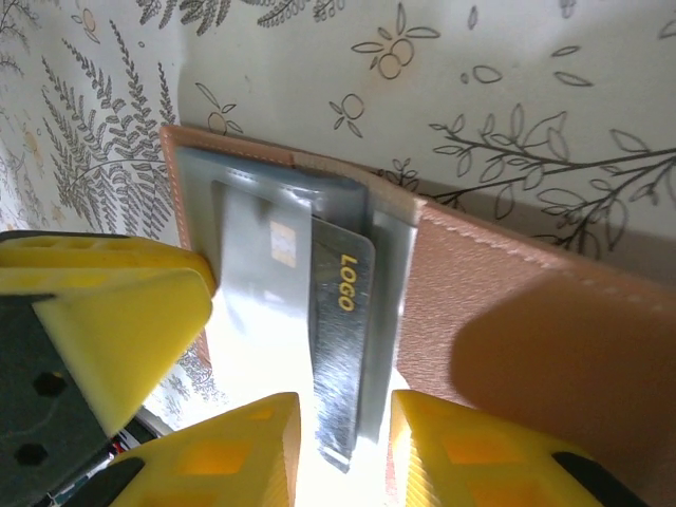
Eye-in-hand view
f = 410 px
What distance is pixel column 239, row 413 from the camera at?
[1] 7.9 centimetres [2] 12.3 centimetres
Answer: 1
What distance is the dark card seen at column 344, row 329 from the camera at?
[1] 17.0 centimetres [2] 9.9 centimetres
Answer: 2
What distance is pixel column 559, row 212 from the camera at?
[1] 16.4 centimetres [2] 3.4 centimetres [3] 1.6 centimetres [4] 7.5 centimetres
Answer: 4
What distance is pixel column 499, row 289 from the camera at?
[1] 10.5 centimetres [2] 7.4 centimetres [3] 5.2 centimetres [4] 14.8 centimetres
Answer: 2
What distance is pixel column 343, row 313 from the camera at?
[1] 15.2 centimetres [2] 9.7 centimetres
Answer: 2
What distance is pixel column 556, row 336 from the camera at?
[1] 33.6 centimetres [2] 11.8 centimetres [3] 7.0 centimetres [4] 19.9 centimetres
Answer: 3
